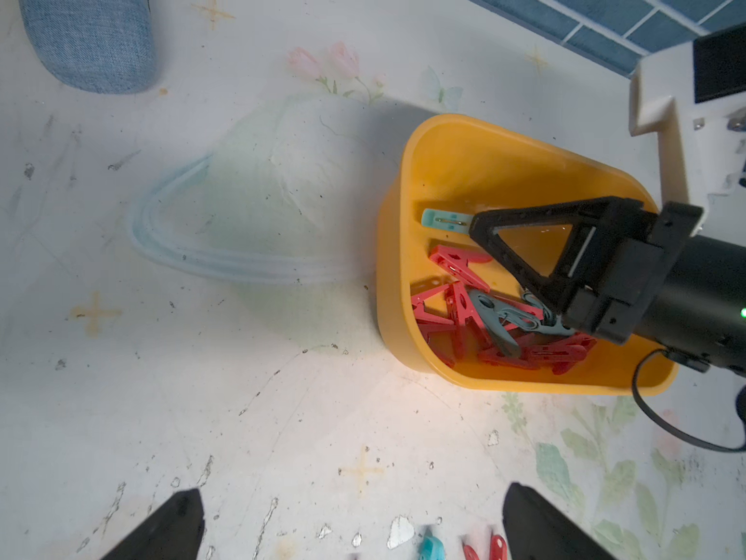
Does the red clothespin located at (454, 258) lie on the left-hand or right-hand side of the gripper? From the hand's current position, the red clothespin located at (454, 258) is to the right.
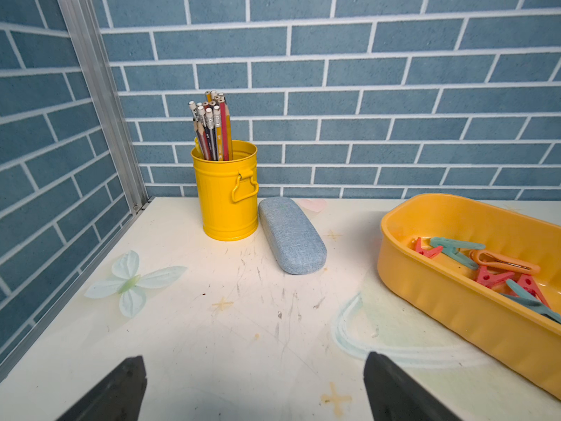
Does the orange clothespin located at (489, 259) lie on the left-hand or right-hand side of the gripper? From the hand's current position, the orange clothespin located at (489, 259) is to the right.
